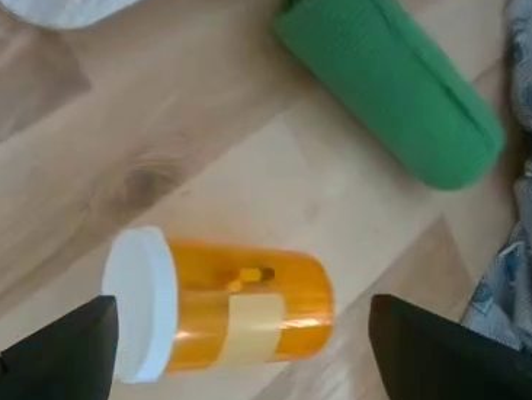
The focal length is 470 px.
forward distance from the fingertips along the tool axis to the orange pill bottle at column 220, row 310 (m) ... 0.023
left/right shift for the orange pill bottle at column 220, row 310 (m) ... left by 0.007
